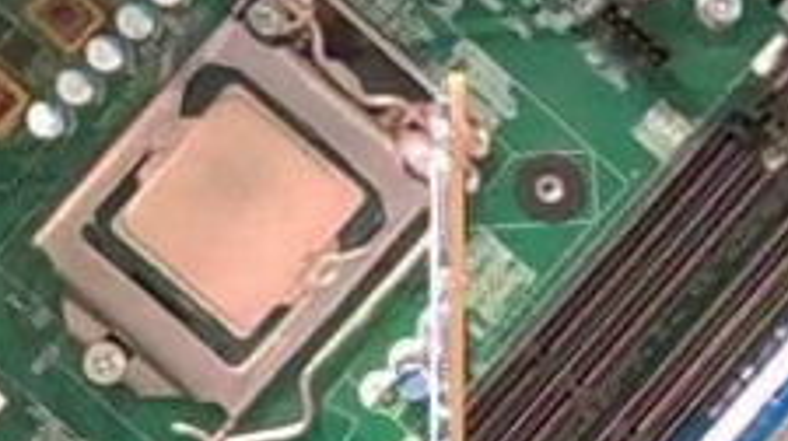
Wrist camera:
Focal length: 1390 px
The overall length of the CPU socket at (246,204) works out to 6.7 centimetres.
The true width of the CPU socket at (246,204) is 4.8 centimetres.
